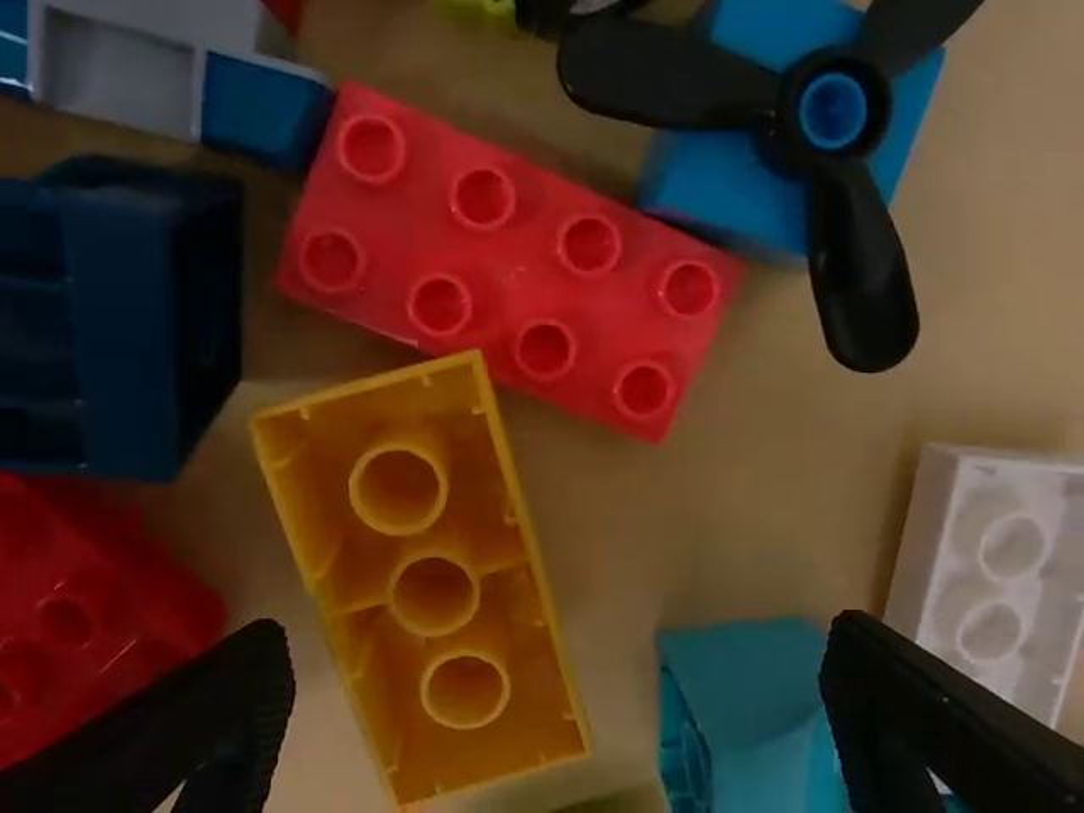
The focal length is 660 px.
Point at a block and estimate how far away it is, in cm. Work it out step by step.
Location: (390, 473)
Edge pixels: (320, 612), (537, 549)
Apparent size = √((537 − 320)² + (612 − 549)²) = 226 px
True size ≈ 3.2 cm
Depth = focal length × true size / apparent size = 660 × 3.2 / 226 = 9.3 cm
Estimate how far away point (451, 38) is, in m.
0.103
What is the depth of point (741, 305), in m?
0.116
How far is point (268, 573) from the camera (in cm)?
11.7
